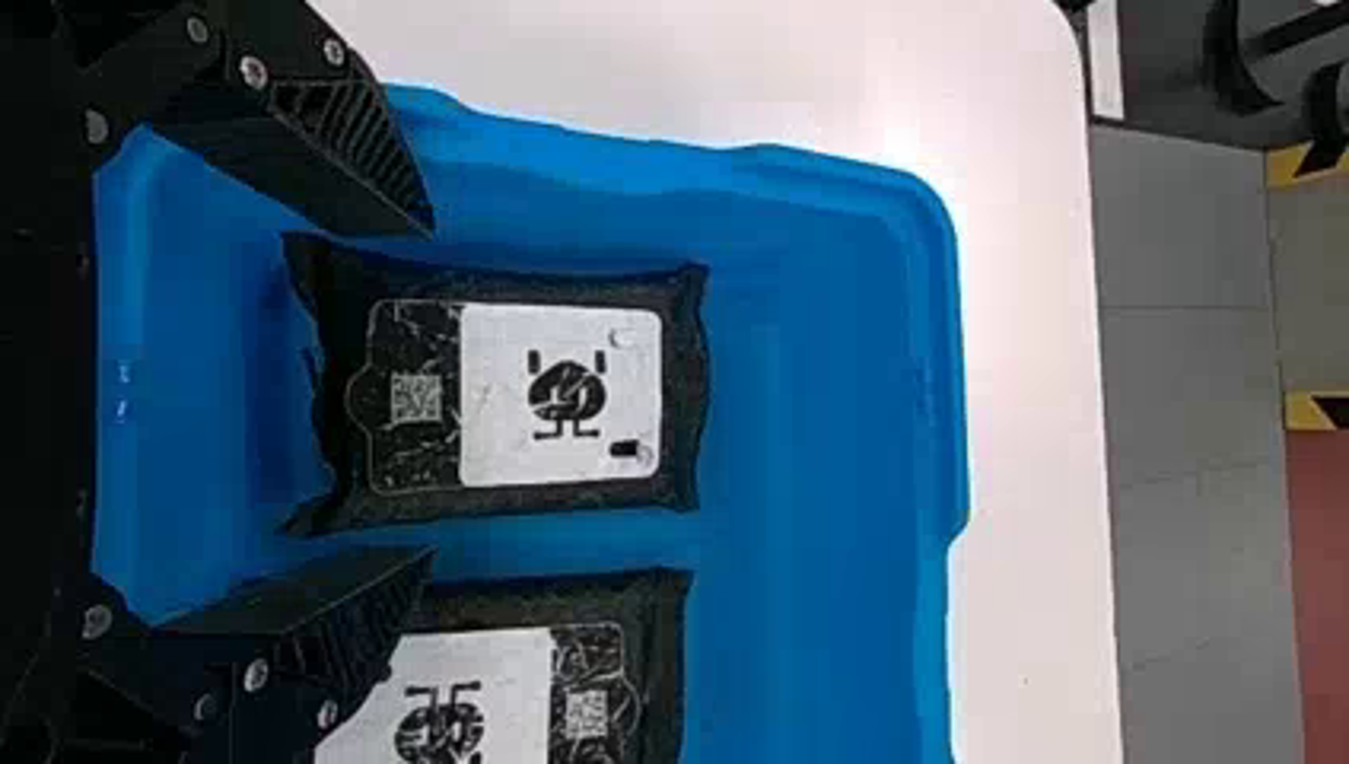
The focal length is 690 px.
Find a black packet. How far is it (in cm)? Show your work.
Location: (574, 351)
Endpoints: (316, 385), (707, 385)
Size in the image = 707 − 316 = 391 px
Real size ≈ 12.2 cm
Depth = focal length × real size / size in the image = 690 × 12.2 / 391 = 21.5 cm
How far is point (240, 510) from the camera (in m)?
0.199
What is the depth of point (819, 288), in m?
0.259
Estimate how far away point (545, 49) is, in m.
0.256
